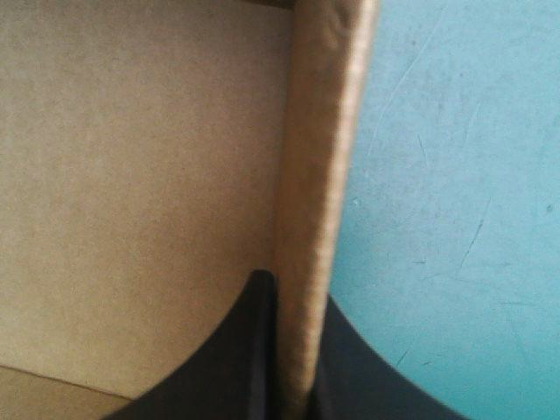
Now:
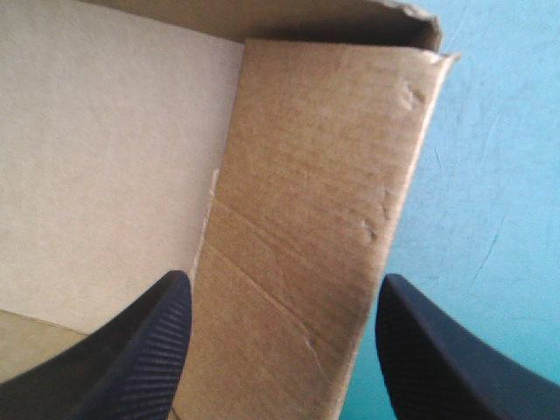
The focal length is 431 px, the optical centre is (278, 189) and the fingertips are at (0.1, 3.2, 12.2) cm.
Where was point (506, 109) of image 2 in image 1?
[485, 98]
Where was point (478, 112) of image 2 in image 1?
[458, 101]
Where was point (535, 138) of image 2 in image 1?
[514, 125]
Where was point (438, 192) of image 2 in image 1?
[422, 177]
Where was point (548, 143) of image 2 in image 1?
[527, 130]
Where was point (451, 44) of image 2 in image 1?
[431, 38]
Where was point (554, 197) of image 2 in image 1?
[537, 181]
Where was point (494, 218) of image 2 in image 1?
[479, 202]
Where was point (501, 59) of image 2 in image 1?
[479, 52]
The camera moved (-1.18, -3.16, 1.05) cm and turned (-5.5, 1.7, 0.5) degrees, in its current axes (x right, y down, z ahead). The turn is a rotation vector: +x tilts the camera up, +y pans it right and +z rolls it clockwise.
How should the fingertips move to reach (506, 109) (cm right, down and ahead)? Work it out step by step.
In image 1: (485, 98)
Lens distortion: small
With the camera's turn undone = (485, 98) rotated by (5.5, -1.7, -0.5) degrees = (473, 54)
Parallax in y = 54 − 109 = -55 px
Pixels from centre = 54 − 189 = -135 px
Depth = (focal length × move down − pixels from centre × move ahead) ÷ parallax = (431 × (-3.16) − (-135) × 1.05) ÷ (-55) = (-1361.96 − (-141.75)) ÷ (-55) = -1220.21 ÷ (-55) = 22.2 cm
Right of the camera = (x − centre x) × depth ÷ focal length = (506 − 278) × 22.2 ÷ 431 = 11.7 cm
Down from the camera = (y − centre y) × depth ÷ focal length = (109 − 189) × 22.2 ÷ 431 = -4.1 cm
Offset = (right, down, depth) − fingertips = (11.7, -4.1, 22.2) − (0.1, 3.2, 12.2) = (11.6, -7.3, 10.0) cm
Would the fingertips close on that exact spot? no
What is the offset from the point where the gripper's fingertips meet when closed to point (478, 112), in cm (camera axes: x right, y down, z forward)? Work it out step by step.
In image 1: (458, 101)
Lens distortion: small
With the camera's turn undone = (458, 101) rotated by (5.5, -1.7, -0.5) degrees = (446, 57)
Parallax in y = 57 − 112 = -55 px
Pixels from centre = 57 − 189 = -132 px
Depth = (focal length × move down − pixels from centre × move ahead) ÷ parallax = (431 × (-3.16) − (-132) × 1.05) ÷ (-55) = (-1361.96 − (-138.6)) ÷ (-55) = -1223.36 ÷ (-55) = 22.2 cm
Right of the camera ≈ 10.1 cm
Down from the camera ≈ -3.9 cm
Offset = (right, down, depth) − fingertips = (10.1, -3.9, 22.2) − (0.1, 3.2, 12.2) = (10.0, -7.1, 10.0) cm
Would the fingertips close on that exact spot? no
